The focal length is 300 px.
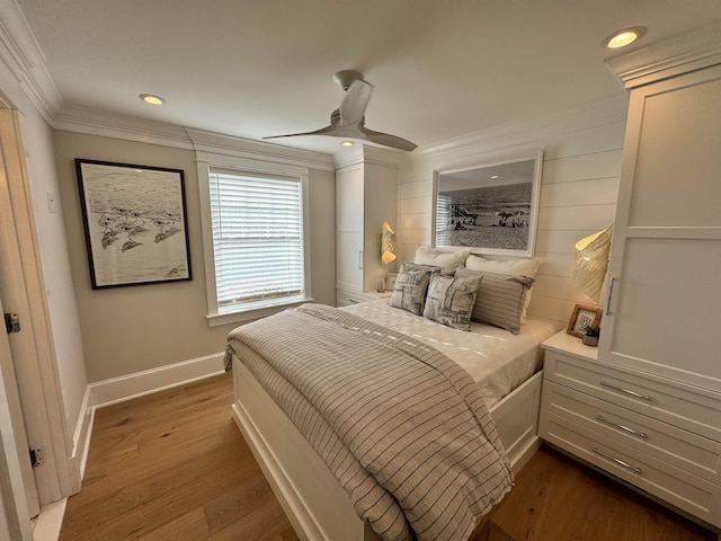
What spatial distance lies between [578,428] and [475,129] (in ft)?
7.54

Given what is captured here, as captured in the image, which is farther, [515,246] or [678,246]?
[515,246]

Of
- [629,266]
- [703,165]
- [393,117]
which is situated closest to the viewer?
[703,165]

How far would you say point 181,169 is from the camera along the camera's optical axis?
2.58 meters

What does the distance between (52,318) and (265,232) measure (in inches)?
71.8

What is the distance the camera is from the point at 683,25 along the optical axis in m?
1.21

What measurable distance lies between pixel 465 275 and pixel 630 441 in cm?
131

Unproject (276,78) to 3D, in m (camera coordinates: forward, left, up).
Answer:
(1.68, 0.48, 1.09)

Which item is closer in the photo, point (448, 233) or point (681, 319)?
point (681, 319)

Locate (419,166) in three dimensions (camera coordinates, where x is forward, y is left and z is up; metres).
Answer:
(3.20, -0.64, 1.12)

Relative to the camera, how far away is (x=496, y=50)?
4.60ft

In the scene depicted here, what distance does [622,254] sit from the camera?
1.58m

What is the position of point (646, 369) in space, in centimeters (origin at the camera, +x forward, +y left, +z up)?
(156, -151, -52)

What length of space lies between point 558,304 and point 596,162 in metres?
1.05

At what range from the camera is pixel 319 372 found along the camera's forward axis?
4.53ft

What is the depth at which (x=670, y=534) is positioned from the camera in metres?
1.47

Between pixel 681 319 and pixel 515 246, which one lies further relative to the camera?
pixel 515 246

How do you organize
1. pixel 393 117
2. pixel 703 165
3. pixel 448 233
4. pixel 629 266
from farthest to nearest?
pixel 448 233 > pixel 393 117 > pixel 629 266 > pixel 703 165

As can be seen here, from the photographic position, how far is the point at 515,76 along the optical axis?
5.38 ft

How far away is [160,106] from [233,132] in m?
0.62

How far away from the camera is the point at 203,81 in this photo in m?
1.73

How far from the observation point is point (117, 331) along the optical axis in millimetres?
2447

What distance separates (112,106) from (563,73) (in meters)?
2.90
